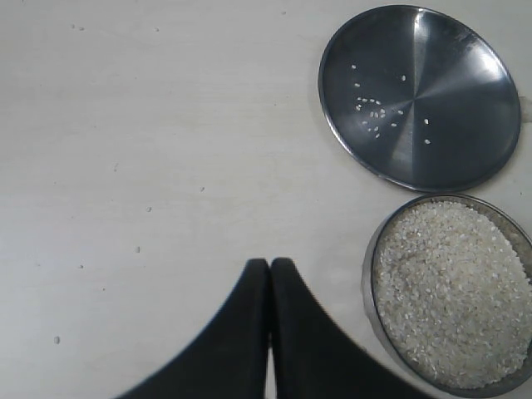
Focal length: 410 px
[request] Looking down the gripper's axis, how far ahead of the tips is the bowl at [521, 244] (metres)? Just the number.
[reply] 0.180
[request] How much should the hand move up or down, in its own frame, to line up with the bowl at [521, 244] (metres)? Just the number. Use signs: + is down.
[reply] 0.086
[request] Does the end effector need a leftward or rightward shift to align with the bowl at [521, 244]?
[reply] right
